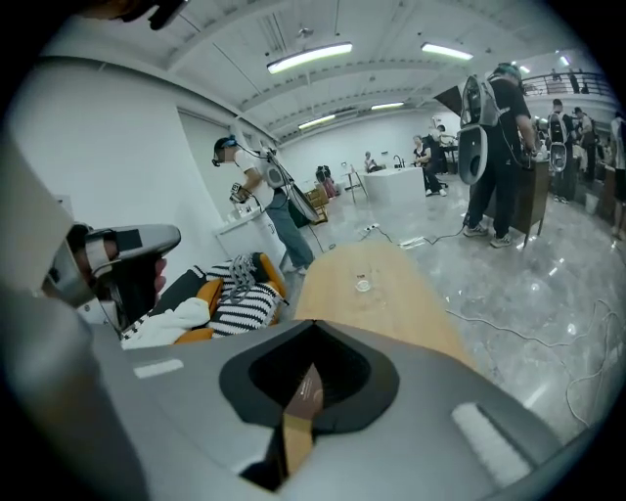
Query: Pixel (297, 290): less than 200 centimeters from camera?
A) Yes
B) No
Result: A) Yes
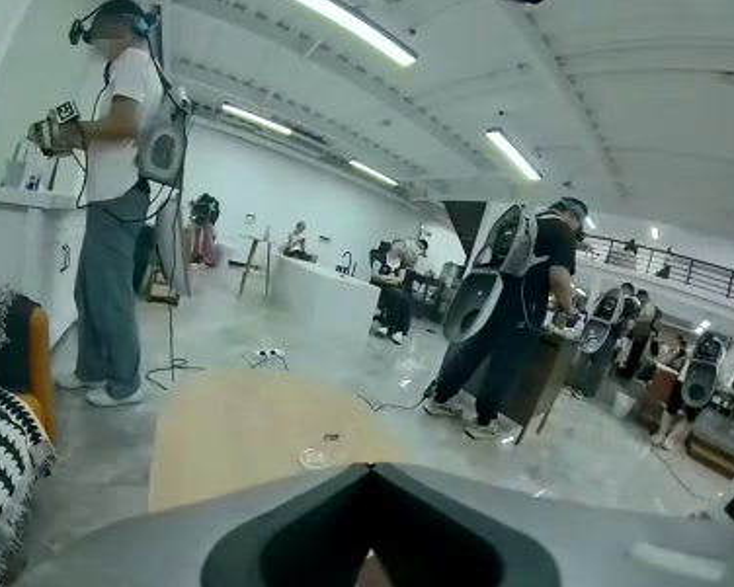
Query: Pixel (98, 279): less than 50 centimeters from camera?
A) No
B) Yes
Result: A) No
